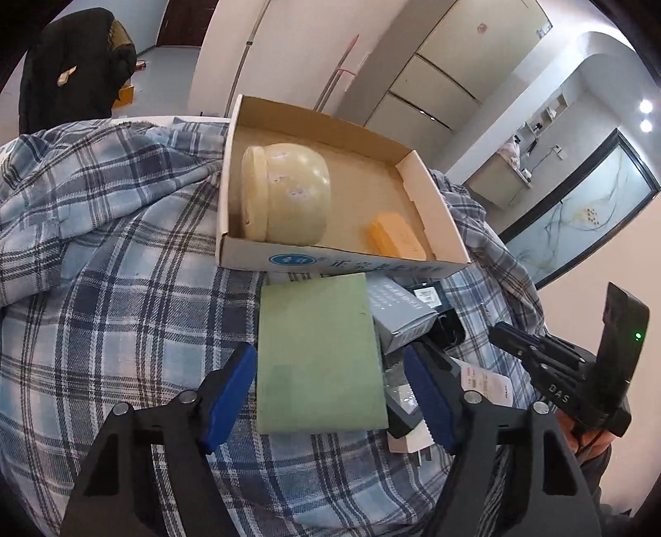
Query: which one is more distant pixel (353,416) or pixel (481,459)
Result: pixel (353,416)
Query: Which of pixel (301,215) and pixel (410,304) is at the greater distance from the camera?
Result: pixel (410,304)
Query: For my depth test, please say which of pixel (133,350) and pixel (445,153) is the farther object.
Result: pixel (445,153)
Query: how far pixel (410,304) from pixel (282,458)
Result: 5 in
